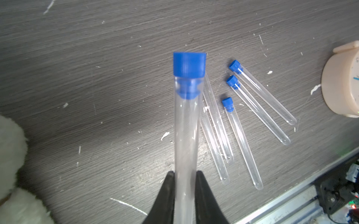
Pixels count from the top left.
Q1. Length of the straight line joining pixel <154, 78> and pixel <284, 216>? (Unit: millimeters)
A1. 330 millimeters

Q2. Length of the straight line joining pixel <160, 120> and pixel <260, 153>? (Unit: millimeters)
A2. 185 millimeters

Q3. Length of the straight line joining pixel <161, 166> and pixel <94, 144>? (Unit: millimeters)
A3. 95 millimeters

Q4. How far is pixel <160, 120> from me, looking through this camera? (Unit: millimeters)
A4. 184 millimeters

